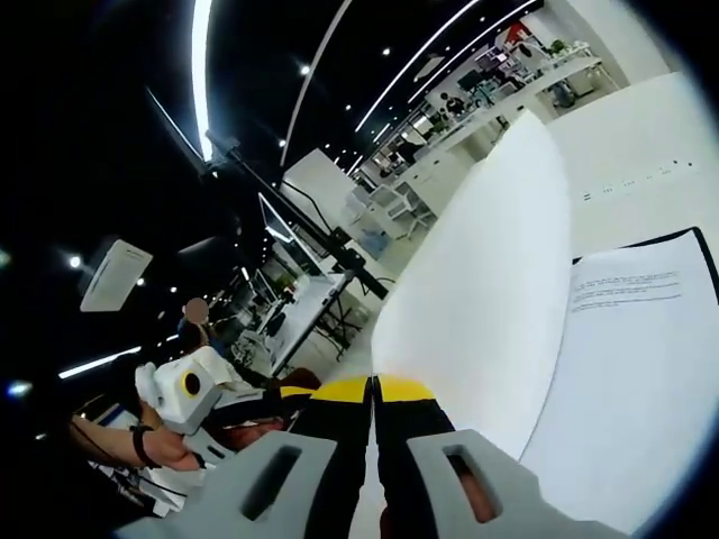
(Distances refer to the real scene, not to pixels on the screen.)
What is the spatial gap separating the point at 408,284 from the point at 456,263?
0.141 metres

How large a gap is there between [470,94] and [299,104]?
12.810 ft

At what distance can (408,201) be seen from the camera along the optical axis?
3009mm

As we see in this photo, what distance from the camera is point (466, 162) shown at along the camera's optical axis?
2.306 meters

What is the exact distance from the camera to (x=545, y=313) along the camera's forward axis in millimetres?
200

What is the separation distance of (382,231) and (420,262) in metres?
3.544

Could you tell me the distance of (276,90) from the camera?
2.321 metres

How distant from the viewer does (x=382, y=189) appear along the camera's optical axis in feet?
10.215

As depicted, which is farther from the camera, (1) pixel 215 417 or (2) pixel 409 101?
(2) pixel 409 101

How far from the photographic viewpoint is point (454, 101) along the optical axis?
4.105 m

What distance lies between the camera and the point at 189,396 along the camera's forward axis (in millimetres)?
155

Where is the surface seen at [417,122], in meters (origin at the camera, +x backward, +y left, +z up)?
(-4.786, -1.160, 3.647)

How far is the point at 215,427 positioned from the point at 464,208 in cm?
72.7

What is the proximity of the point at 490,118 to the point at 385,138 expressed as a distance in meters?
3.834

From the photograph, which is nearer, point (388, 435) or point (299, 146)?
point (388, 435)

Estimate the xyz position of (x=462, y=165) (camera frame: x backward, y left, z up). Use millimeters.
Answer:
(-2227, -1003, 1175)

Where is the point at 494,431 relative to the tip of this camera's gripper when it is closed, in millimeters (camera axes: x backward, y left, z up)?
(-29, -107, -77)

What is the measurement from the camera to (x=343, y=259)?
633mm

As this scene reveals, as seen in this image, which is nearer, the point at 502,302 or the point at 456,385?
the point at 456,385

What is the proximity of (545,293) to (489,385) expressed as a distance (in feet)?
0.400

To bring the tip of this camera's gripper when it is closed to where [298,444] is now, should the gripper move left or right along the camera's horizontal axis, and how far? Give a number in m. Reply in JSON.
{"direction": "left", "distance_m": 0.024}

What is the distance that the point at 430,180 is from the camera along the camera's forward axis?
245.8 cm

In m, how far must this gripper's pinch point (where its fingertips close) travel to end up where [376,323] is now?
0.410

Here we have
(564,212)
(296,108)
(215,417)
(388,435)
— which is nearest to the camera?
(388,435)

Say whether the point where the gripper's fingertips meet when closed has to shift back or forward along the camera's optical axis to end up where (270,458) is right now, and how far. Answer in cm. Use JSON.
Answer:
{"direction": "back", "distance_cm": 8.1}

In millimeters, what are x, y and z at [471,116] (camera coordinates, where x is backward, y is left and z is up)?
(-3875, -2168, 3365)

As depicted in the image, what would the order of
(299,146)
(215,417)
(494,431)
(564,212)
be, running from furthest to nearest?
(299,146) > (564,212) > (215,417) > (494,431)
